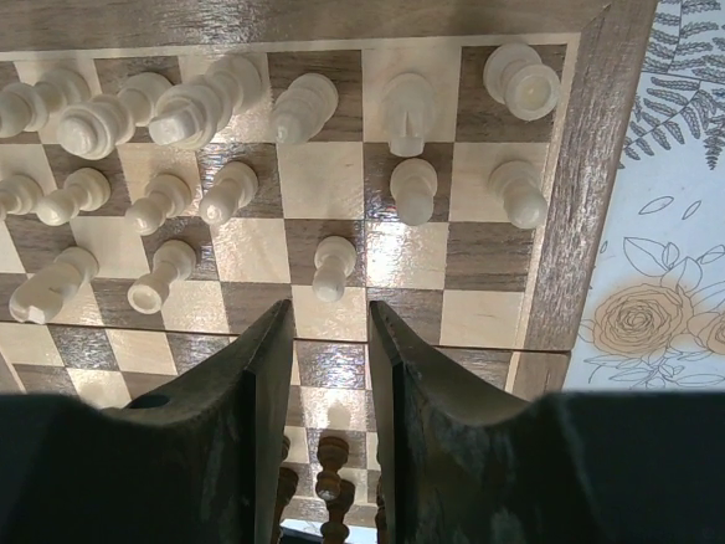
(1) To get to the dark brown pawn @ <334, 450> in this view, which way must the board @ <492, 292> slide, left or right?
Solution: left
(2) Down or up in the picture: which way must the pale pawn @ <174, 261> go to end up at the dark brown pawn @ <334, 450>?
Solution: down
(3) Horizontal direction for moving the pale pawn @ <174, 261> to the board @ <492, 292>? (left/right)
Solution: right
(4) To put the dark brown pawn @ <334, 450> at the board @ <492, 292>, which way in the frame must it move? Answer with up or down.
Solution: up
